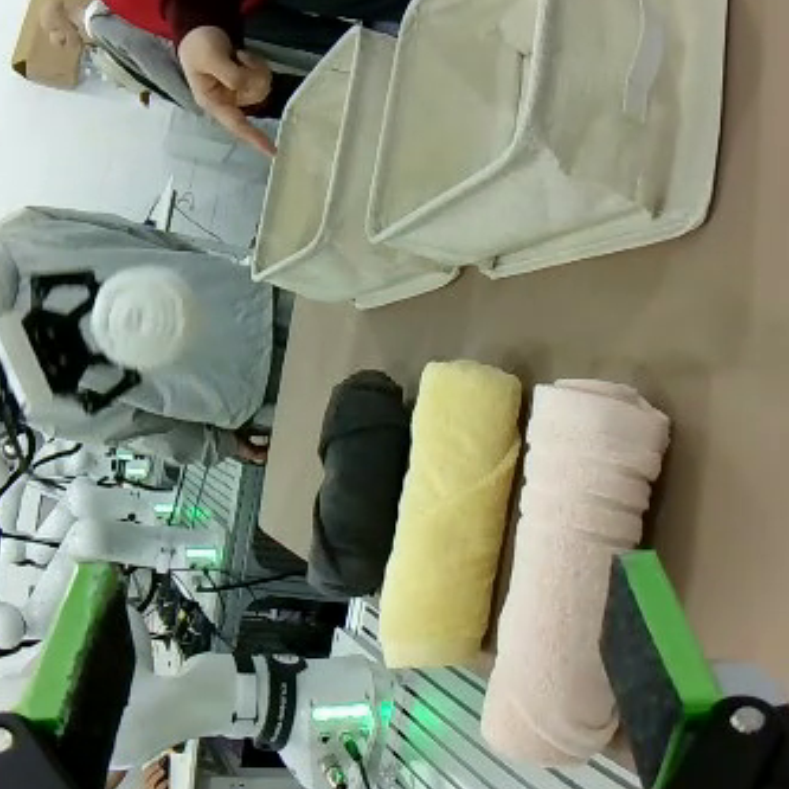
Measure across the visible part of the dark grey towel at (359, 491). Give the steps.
Physical size ≈ 21.1 cm
Endpoints: (351, 594), (370, 370)
Size in the image = √((370 - 351)² + (594 - 370)²) = 225 px
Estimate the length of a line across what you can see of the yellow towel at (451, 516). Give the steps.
Physical size ≈ 21.8 cm
Endpoints: (424, 667), (478, 366)
Size in the image = √((478 - 424)² + (667 - 366)²) = 306 px
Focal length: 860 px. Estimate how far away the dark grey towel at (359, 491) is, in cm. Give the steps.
Depth = focal length × physical size / size in the image = 860 × 21.1 / 225 = 80.6 cm
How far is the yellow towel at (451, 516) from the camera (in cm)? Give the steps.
Depth = focal length × physical size / size in the image = 860 × 21.8 / 306 = 61.3 cm
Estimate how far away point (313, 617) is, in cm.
243.9
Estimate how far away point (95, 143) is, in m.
4.816
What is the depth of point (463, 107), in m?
0.714
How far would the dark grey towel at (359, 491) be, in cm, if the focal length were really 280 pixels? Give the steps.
Depth = focal length × physical size / size in the image = 280 × 21.1 / 225 = 26.3 cm
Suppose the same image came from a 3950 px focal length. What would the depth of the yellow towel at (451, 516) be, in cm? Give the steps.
Depth = focal length × physical size / size in the image = 3950 × 21.8 / 306 = 281.4 cm
